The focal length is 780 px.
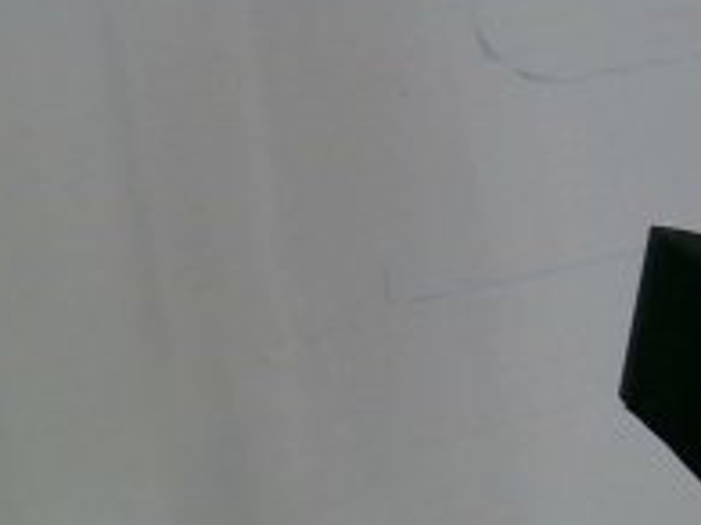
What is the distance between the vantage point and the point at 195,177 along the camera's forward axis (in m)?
0.30

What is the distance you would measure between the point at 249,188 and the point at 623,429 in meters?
0.19

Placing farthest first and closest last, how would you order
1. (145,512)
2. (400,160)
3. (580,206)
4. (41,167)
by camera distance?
(580,206)
(400,160)
(145,512)
(41,167)

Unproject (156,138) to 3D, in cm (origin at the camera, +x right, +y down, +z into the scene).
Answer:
(-7.5, -4.8, 29.2)

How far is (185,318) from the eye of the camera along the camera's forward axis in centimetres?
30.1

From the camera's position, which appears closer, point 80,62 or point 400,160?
point 80,62

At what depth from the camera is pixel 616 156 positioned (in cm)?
35.4

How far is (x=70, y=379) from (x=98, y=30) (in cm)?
13.4

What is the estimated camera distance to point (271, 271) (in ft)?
1.02

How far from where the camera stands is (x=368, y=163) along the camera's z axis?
320mm

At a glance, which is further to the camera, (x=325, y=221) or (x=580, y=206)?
(x=580, y=206)

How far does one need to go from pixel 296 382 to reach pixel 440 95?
0.427 feet

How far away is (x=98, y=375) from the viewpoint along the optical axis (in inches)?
11.49

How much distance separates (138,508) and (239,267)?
10.2 centimetres

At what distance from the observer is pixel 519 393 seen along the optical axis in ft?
1.15

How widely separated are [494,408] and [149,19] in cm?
21.2

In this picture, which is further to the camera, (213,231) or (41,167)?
(213,231)

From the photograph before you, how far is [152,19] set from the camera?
288mm

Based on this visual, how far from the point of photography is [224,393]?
308mm

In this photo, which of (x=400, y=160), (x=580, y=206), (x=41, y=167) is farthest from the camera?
(x=580, y=206)

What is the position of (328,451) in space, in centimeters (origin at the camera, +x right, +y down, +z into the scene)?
(-1.0, 7.6, 32.4)

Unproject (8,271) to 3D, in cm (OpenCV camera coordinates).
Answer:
(-12.8, 0.4, 27.8)

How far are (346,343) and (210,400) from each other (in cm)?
5.9
